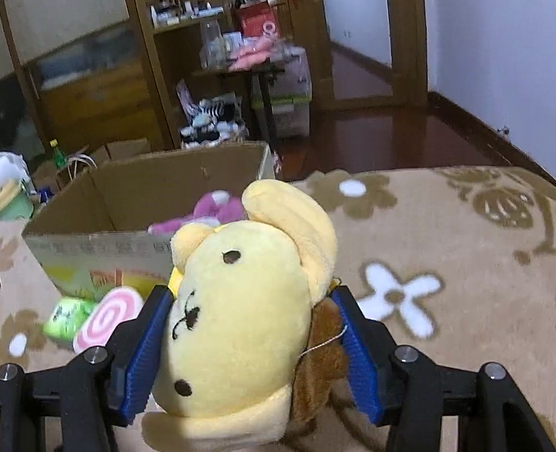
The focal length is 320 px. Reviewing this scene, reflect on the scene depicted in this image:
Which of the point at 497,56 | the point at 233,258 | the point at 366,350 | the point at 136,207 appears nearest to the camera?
the point at 366,350

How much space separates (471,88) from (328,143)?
35.14 inches

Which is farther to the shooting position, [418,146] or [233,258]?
[418,146]

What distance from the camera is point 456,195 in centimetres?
36.8

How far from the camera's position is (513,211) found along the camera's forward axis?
1.070ft

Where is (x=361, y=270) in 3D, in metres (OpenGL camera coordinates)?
(0.083, -0.044, -0.306)

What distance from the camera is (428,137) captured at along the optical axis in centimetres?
154.2

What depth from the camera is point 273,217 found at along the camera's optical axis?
0.397 ft

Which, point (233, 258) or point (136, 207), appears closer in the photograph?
point (233, 258)

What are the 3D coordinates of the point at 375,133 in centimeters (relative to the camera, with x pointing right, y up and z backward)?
(53.1, 48.4, -161.2)

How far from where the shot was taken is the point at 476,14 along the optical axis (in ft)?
3.638

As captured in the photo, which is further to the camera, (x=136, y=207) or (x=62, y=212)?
(x=136, y=207)

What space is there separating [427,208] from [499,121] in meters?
1.359

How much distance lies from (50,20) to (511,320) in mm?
1682

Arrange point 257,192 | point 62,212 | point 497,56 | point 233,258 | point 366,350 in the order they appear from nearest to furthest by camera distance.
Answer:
point 366,350, point 233,258, point 257,192, point 62,212, point 497,56

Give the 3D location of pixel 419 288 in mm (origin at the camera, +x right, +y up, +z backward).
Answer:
(132, -59, -272)

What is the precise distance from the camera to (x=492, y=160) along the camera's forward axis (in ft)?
4.246

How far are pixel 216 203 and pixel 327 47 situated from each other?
1.694m

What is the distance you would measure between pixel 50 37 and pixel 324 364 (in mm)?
1584

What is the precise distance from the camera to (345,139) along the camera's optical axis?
1.585 metres

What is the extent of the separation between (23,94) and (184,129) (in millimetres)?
875

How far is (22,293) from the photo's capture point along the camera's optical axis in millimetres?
336

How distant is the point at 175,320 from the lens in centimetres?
9.9
